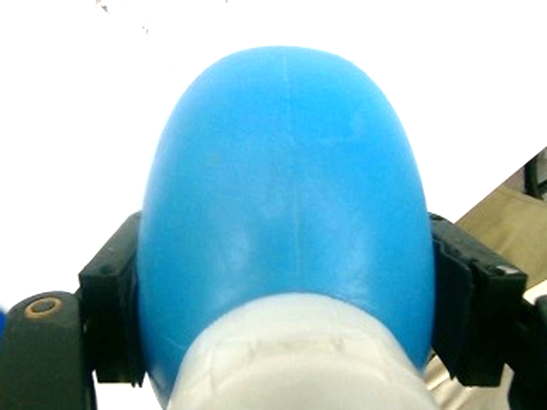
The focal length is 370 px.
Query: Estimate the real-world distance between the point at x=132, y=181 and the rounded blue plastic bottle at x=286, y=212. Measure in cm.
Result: around 16.9 cm
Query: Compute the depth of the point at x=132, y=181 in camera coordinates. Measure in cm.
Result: around 21.6 cm
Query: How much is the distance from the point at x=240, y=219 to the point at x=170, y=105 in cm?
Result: around 15.6 cm
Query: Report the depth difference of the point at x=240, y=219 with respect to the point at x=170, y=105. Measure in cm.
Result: around -13.5 cm
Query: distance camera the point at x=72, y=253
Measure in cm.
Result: around 22.5 cm
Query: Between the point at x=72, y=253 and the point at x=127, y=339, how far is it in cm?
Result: around 18.0 cm
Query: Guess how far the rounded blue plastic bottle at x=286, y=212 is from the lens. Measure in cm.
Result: around 7.1 cm
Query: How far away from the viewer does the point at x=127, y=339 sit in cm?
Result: around 7.4 cm
